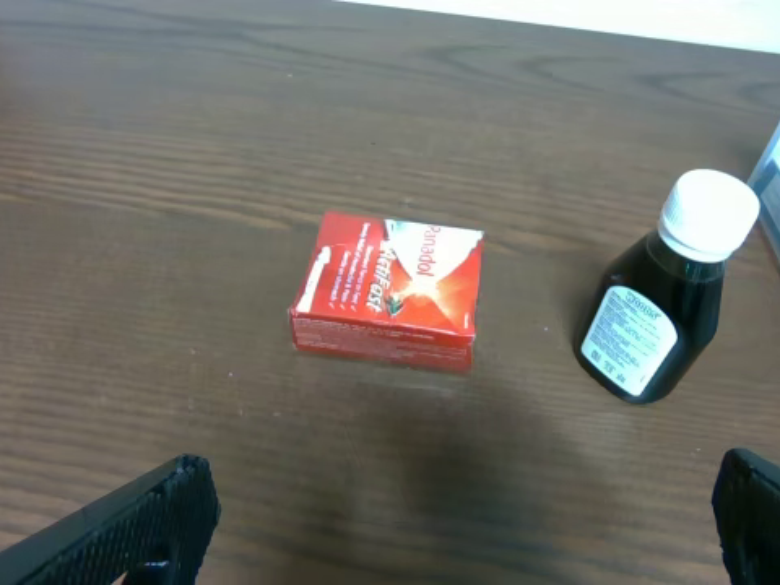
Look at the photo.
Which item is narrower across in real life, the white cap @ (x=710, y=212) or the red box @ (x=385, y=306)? white cap
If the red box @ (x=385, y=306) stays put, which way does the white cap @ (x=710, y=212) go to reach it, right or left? left
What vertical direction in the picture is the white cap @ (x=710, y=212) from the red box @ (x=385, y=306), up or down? up
